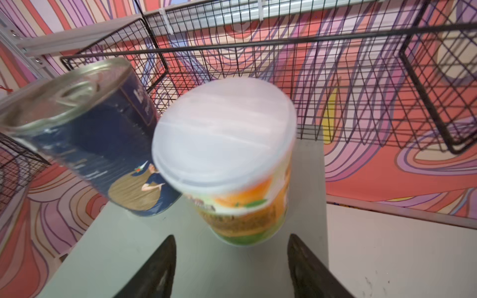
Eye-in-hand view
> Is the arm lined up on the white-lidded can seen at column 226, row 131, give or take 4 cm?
No
